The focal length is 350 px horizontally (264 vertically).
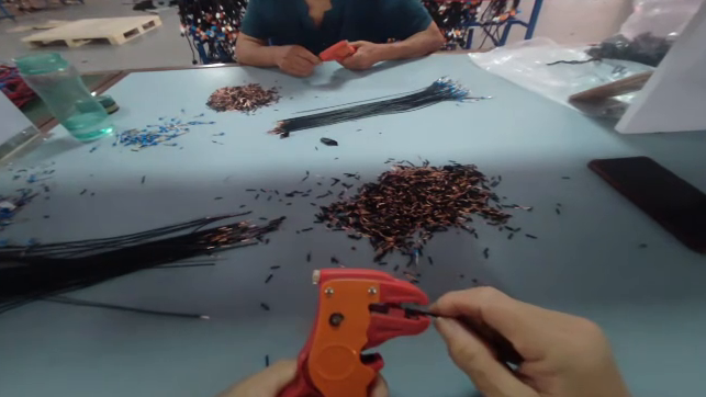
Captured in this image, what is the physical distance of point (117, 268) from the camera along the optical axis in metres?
0.36

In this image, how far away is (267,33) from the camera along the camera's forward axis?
0.80 meters

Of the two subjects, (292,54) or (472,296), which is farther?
(292,54)

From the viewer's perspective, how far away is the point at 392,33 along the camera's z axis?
0.78 meters

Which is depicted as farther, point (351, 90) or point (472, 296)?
point (351, 90)

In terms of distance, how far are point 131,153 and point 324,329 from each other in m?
0.49

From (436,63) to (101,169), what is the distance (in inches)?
28.46

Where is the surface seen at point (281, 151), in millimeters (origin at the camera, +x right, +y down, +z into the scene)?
(-111, -97, 518)

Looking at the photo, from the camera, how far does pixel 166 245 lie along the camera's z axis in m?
0.38

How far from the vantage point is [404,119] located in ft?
1.88

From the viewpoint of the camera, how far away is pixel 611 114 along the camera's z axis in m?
0.54

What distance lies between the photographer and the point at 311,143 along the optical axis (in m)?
0.53

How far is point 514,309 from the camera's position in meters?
0.21

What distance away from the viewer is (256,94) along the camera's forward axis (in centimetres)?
65.3

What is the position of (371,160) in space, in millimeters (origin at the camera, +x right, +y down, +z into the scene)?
(26, -74, 492)

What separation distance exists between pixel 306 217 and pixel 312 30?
2.309 feet

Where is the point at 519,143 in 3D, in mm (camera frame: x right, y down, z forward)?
(244, -110, 515)

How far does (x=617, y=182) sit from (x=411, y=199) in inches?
10.02

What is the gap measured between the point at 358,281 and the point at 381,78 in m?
0.63

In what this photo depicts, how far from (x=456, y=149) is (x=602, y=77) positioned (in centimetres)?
39.0
